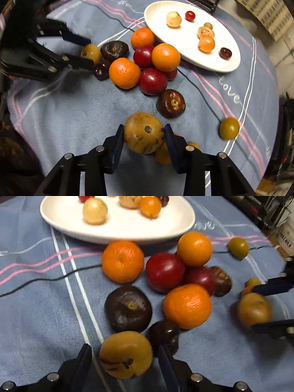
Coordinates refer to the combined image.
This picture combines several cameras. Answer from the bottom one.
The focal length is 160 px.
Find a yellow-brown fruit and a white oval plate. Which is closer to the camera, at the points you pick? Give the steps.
Yellow-brown fruit: at (126, 355), depth ≈ 10.8 cm
White oval plate: at (119, 227), depth ≈ 21.2 cm
Compare the depths: 10.8 < 21.2
Closer to the camera: yellow-brown fruit
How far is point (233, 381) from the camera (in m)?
0.13
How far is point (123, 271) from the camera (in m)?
0.15
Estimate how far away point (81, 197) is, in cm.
22.7
